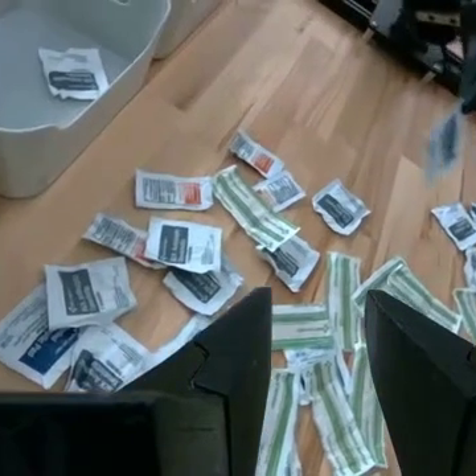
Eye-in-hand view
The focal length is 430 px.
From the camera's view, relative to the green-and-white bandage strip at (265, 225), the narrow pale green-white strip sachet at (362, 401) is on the right.
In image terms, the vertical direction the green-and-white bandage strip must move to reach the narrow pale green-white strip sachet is down.
